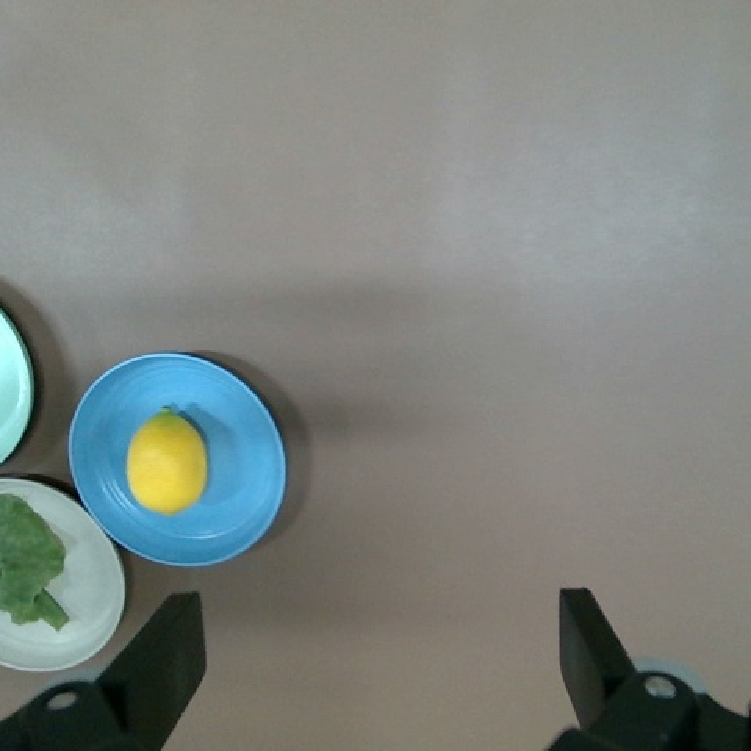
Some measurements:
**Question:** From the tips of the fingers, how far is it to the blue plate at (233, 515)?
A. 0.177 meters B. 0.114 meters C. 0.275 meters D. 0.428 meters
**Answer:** D

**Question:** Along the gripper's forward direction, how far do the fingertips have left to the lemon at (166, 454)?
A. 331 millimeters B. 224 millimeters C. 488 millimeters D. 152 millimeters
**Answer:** A

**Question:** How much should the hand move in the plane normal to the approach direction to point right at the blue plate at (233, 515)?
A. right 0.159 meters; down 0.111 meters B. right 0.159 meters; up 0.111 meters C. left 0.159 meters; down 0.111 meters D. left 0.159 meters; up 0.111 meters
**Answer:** C

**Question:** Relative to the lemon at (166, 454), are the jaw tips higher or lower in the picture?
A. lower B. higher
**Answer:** A

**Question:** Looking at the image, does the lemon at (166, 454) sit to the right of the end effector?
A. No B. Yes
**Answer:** A

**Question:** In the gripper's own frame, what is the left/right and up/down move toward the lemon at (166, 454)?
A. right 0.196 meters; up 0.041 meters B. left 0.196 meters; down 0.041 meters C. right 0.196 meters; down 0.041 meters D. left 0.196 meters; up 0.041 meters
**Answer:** B

